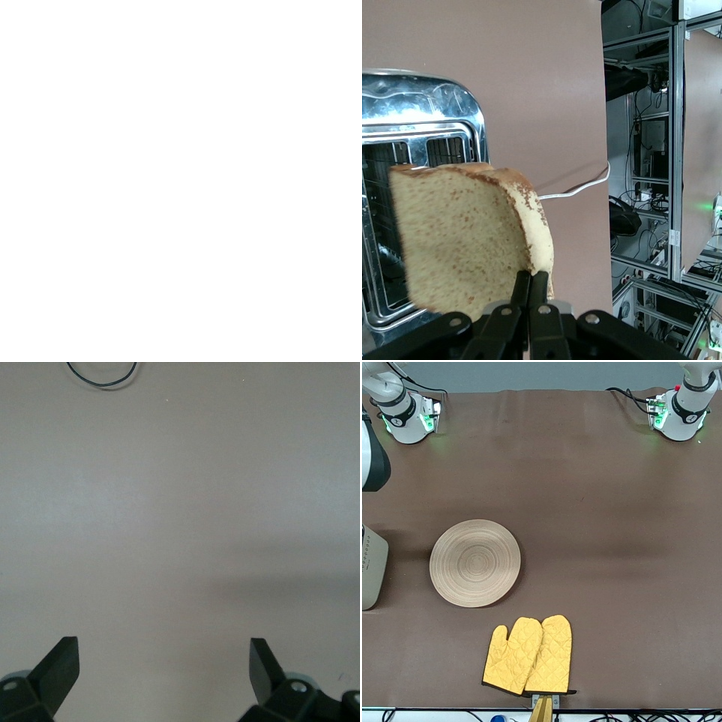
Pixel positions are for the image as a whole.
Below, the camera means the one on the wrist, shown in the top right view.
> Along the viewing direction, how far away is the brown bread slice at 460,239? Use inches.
~7.1 inches.
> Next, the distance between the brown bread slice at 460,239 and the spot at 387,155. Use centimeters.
~13.9 centimeters.
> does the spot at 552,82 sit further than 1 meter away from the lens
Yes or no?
No.
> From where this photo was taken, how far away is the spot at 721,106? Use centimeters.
~166.1 centimeters.
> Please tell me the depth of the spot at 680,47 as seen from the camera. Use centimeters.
~116.7 centimeters.
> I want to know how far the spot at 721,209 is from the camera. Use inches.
~68.4 inches.
